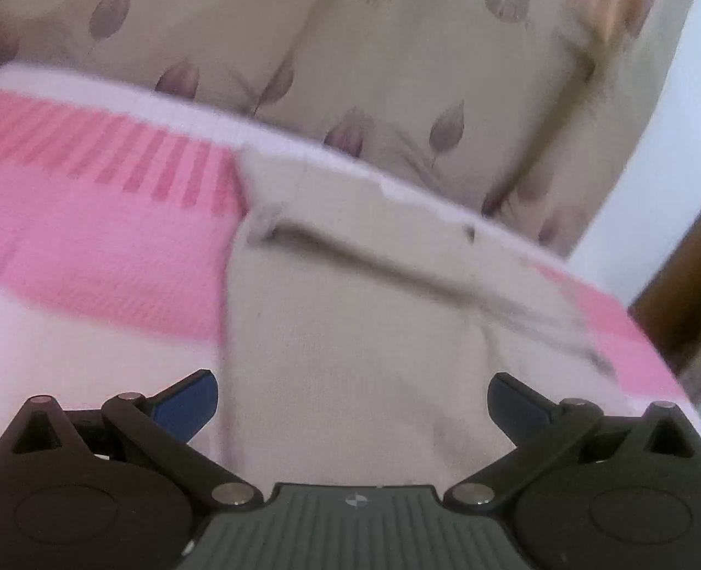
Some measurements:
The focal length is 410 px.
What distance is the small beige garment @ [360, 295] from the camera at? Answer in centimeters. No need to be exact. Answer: About 32 cm
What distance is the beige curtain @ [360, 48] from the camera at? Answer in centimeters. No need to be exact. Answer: About 49 cm
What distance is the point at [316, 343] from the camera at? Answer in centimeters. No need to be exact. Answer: About 25 cm
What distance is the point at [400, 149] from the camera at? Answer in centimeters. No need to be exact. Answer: About 61 cm
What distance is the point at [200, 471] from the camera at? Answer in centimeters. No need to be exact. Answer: About 7 cm
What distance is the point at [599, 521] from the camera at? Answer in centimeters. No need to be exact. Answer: About 5 cm
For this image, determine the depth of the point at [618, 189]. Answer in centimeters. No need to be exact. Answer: About 79 cm
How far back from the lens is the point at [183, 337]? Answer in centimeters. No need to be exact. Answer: About 21 cm
